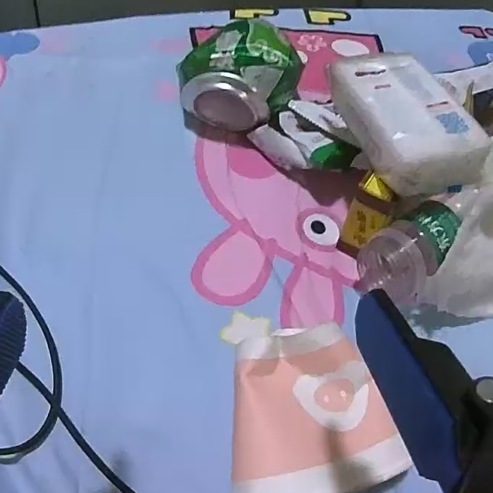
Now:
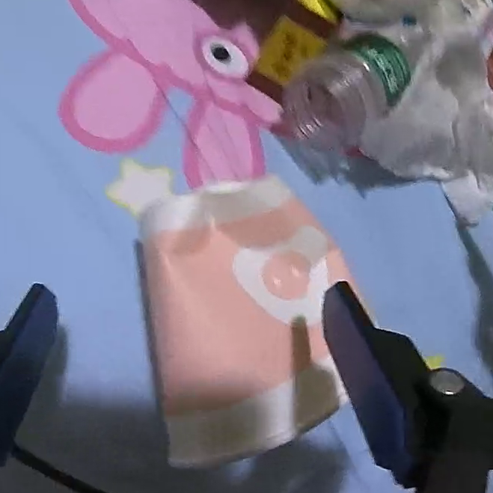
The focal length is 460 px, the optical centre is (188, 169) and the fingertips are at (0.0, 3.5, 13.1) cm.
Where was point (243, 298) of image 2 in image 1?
[299, 409]
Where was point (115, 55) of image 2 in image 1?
[235, 232]
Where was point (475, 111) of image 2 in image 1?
out of view
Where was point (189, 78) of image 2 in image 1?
[290, 249]
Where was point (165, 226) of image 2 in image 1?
[245, 356]
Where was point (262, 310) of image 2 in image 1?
[312, 419]
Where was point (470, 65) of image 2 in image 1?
out of view
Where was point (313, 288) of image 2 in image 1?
[356, 405]
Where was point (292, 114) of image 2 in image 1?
[367, 274]
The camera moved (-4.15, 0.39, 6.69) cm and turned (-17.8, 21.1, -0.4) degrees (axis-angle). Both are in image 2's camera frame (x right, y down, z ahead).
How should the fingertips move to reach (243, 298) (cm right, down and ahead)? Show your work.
Same point in image 1: (299, 409)
Lens distortion: too large to triangulate
Depth ≈ 13.7 cm
Right of the camera ≈ 1.7 cm
Down from the camera ≈ 4.0 cm
Offset = (right, down, depth) − fingertips = (1.7, 4.0, 13.7) − (0.0, 3.5, 13.1) = (1.7, 0.5, 0.6) cm
Between the fingers? yes
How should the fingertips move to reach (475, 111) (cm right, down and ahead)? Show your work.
Same point in image 1: out of view, so can't triangulate
Depth ≈ 20.6 cm
Right of the camera ≈ 15.0 cm
Down from the camera ≈ -3.0 cm
Offset = (right, down, depth) − fingertips = (15.0, -3.0, 20.6) − (0.0, 3.5, 13.1) = (15.0, -6.5, 7.5) cm
Between the fingers? no
